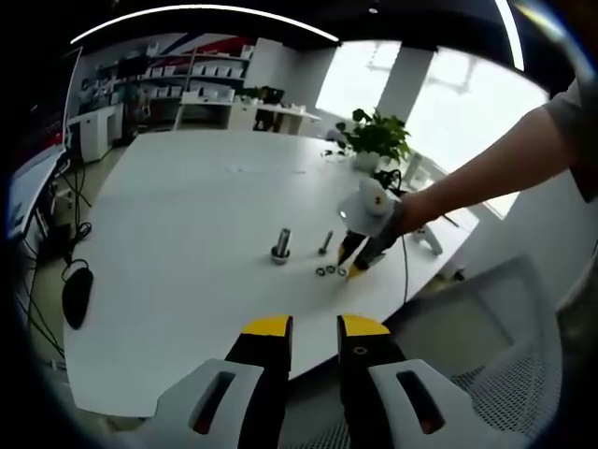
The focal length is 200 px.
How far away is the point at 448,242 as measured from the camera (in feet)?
2.283

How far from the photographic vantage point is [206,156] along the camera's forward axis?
629 millimetres

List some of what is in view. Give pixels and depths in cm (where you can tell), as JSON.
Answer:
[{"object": "mesh chair", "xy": [509, 355]}, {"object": "potted plant", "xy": [374, 140], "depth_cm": 92.8}]

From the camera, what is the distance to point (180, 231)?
0.335 m

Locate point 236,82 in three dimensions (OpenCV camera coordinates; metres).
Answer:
(-1.885, -3.632, 3.693)

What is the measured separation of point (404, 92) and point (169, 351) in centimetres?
351.1

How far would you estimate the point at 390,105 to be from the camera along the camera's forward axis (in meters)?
2.555

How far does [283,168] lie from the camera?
71.9 centimetres

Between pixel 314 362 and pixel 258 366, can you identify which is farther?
pixel 314 362

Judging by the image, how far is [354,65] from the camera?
2.847m

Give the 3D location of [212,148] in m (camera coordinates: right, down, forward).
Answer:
(-0.418, -0.336, 0.707)

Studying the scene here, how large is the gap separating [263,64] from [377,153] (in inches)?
192.54

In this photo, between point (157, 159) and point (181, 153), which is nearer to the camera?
point (157, 159)

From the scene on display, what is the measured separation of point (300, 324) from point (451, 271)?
8.196ft

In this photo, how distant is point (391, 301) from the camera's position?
1.188 feet

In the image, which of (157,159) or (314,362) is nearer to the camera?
(314,362)

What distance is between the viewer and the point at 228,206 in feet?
1.462

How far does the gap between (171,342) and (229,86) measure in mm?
5411
